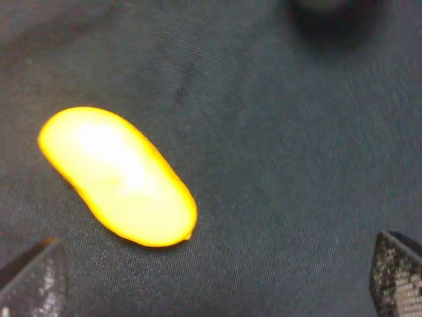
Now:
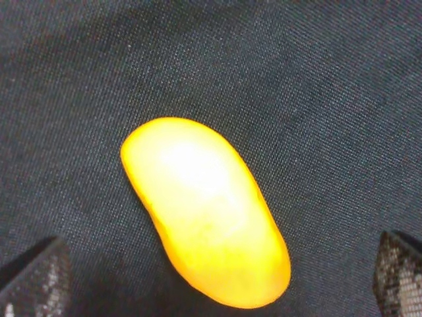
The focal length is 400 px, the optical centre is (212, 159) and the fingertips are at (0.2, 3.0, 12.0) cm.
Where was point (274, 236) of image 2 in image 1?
[173, 182]
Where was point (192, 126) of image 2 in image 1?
[90, 110]
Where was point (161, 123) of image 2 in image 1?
[65, 112]
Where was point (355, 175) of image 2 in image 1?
[240, 130]
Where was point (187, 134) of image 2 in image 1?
[86, 116]
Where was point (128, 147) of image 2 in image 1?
[43, 137]
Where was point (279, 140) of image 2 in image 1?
[172, 113]
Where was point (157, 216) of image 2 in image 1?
[80, 187]
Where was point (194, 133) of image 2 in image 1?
[92, 115]
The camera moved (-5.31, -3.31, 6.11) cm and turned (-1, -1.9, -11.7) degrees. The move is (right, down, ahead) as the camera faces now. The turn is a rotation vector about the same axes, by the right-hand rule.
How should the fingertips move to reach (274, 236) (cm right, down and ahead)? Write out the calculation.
Same point in image 1: (173, 182)
Lens distortion: small
Corrected for the turn = (173, 182) rotated by (1, 1.9, 11.7) degrees = (183, 168)
Shift in x = 183 - 274 = -91 px
Pixels from centre = 183 - 212 = -29 px
Depth = (focal length * move right - pixels from centre * move ahead) / shift = (400 * (-5.31) - (-29) * 6.11) / (-91) = (-2124 - (-177.19)) / (-91) = -1946.81 / (-91) = 21.4 cm
Right of the camera = (x - centre x) * depth / focal length = (274 - 212) * 21.4 / 400 = 3.3 cm
Down from the camera = (y - centre y) * depth / focal length = (236 - 159) * 21.4 / 400 = 4.1 cm
From the fingertips = (right, down, depth) - fingertips = (3.3, 4.1, 21.4) - (0.2, 3.0, 12.0) = (3.1, 1.1, 9.4) cm
Between the fingers? no
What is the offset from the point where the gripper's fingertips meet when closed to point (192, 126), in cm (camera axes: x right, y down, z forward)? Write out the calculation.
Same point in image 1: (90, 110)
Lens distortion: small
Corrected for the turn = (90, 110) rotated by (1, 1.9, 11.7) degrees = (117, 81)
Shift in x = 117 - 192 = -75 px
Pixels from centre = 117 - 212 = -95 px
Depth = (focal length * move right - pixels from centre * move ahead) / shift = (400 * (-5.31) - (-95) * 6.11) / (-75) = (-2124 - (-580.45)) / (-75) = -1543.55 / (-75) = 20.6 cm
Right of the camera = (x - centre x) * depth / focal length = (192 - 212) * 20.6 / 400 = -1.0 cm
Down from the camera = (y - centre y) * depth / focal length = (126 - 159) * 20.6 / 400 = -1.7 cm
From the fingertips = (right, down, depth) - fingertips = (-1.0, -1.7, 20.6) - (0.2, 3.0, 12.0) = (-1.2, -4.7, 8.6) cm
Between the fingers? no
